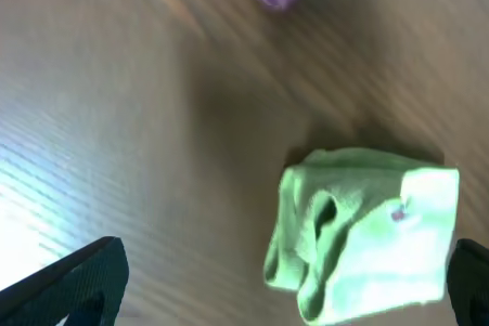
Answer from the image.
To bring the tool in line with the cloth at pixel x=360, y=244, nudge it right.
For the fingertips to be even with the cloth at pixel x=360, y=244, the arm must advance 0.10 m.
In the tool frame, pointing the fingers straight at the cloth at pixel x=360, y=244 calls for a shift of 0.05 m right and 0.09 m down.
